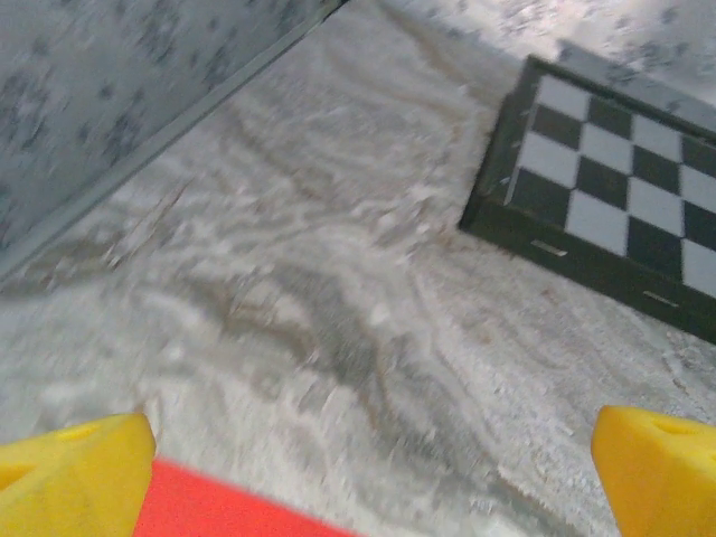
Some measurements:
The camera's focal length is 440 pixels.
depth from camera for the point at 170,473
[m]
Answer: around 0.202 m
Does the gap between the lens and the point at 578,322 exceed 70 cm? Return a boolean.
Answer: false
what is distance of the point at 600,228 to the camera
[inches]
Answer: around 11.1 in
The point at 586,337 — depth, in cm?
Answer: around 28.5 cm
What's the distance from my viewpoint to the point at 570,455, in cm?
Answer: around 24.1 cm
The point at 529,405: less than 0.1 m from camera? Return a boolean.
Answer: false
